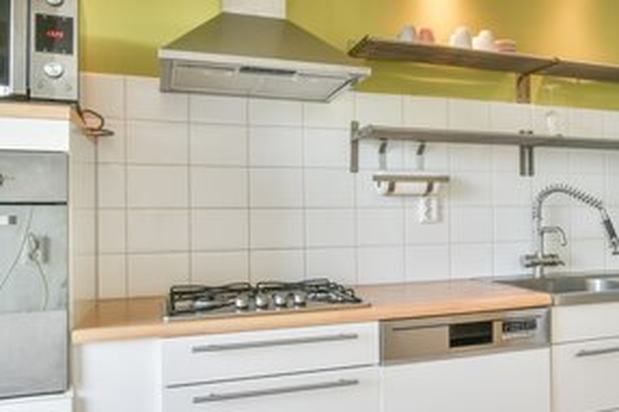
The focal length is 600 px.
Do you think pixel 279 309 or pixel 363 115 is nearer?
pixel 279 309

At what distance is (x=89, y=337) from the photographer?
5.58ft

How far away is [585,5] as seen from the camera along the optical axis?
2764mm

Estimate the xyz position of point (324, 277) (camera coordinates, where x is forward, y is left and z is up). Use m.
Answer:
(2.43, -0.08, -0.29)

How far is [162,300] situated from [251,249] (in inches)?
14.6

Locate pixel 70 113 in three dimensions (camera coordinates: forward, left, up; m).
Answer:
(1.73, 0.60, 0.24)

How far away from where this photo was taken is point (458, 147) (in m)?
2.58

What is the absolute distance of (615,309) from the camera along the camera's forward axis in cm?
201

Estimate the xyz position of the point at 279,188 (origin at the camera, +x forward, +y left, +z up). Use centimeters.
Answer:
(241, 10, 7)

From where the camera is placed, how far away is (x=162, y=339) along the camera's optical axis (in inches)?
68.4

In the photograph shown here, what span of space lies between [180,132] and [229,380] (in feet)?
3.28

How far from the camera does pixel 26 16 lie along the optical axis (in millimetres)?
1778

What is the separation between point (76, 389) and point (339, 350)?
696 millimetres

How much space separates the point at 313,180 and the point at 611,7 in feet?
5.89

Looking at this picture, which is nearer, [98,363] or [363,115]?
[98,363]

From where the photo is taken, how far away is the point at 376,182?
2447mm

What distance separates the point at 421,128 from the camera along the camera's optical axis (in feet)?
7.70

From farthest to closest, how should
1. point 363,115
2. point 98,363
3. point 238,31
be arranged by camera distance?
point 363,115
point 238,31
point 98,363

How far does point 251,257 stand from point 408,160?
0.77 m

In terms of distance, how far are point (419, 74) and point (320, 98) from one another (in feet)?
1.62

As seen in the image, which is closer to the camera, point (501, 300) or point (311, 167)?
point (501, 300)

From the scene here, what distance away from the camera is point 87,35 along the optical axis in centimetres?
231

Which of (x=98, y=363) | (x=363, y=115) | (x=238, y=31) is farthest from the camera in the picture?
(x=363, y=115)
